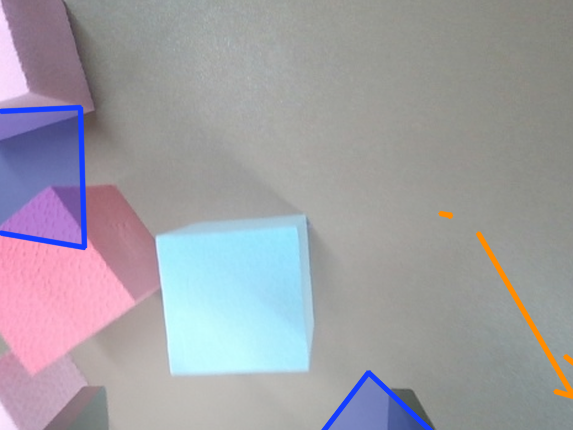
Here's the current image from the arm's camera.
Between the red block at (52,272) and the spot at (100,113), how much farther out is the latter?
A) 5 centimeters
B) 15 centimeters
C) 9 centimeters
A

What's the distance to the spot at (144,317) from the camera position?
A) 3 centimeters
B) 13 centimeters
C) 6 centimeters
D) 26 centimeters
D

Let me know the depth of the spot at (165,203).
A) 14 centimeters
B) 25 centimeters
B

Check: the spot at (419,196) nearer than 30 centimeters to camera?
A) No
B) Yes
B

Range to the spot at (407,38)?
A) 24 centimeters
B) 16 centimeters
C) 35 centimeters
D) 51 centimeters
A

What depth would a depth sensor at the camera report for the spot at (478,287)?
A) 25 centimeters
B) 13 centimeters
A

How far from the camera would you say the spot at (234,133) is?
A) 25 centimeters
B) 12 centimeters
A

